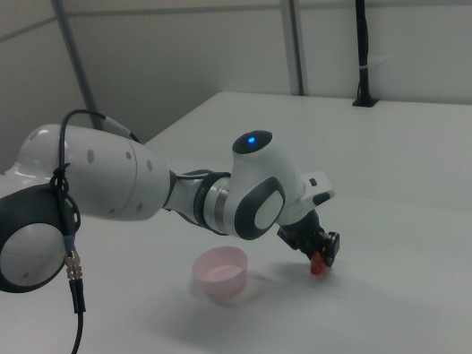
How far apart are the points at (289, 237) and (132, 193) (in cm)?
41.4
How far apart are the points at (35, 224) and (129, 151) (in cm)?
17.0
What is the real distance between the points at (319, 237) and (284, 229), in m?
0.071
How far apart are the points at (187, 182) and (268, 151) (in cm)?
14.8
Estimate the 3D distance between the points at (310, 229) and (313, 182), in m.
0.094
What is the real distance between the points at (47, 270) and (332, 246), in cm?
58.2
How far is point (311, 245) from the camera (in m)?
1.065
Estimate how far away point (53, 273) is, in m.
0.578
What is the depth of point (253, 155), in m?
0.867
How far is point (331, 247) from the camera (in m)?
1.045
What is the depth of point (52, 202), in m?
0.570
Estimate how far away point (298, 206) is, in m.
0.964
